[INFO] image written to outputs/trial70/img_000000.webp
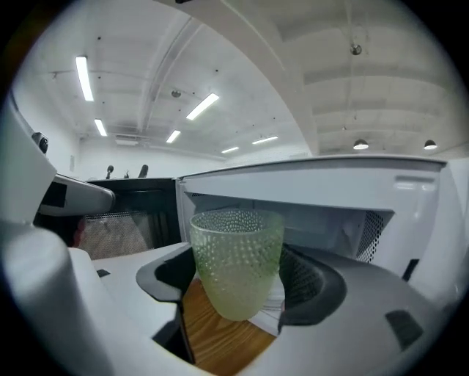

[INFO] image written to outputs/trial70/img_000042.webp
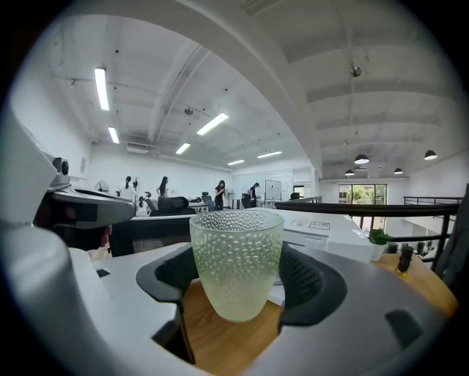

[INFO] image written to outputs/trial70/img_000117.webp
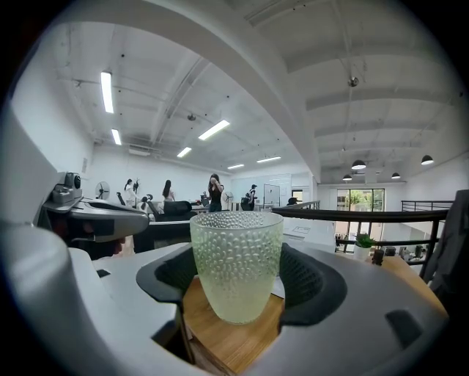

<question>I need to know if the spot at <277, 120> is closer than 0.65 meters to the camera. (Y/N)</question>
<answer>N</answer>
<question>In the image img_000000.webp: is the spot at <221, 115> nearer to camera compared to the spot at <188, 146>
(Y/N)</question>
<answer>Y</answer>
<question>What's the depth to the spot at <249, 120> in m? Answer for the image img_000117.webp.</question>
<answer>3.78 meters or so.</answer>
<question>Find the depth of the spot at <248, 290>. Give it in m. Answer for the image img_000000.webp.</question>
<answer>About 0.11 meters.</answer>
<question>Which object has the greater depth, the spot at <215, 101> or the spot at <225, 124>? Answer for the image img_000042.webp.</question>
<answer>The spot at <225, 124>.</answer>
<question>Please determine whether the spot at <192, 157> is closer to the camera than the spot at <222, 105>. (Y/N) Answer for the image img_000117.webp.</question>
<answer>N</answer>
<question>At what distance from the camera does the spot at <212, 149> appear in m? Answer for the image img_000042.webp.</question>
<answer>It's about 6.74 meters away.</answer>
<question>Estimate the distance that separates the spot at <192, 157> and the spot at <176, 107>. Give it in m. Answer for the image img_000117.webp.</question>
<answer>Somewhere around 3.95 meters.</answer>
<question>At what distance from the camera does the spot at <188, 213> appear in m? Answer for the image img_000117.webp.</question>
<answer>About 1.38 meters.</answer>
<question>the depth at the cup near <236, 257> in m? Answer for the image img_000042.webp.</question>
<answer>It's 0.10 meters away.</answer>
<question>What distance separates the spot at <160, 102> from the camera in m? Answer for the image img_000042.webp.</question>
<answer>I'd estimate 2.40 meters.</answer>
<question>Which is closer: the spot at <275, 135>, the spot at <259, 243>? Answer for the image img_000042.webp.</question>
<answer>The spot at <259, 243> sits closer.</answer>
